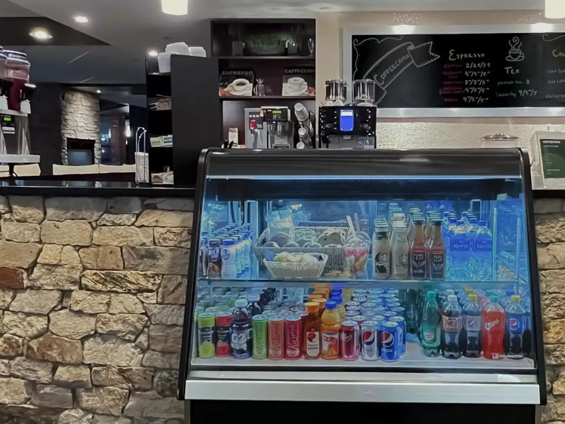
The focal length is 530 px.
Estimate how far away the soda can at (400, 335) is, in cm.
193.4
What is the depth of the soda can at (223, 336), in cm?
194.4
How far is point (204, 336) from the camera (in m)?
1.936
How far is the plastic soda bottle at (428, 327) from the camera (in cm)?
198.8
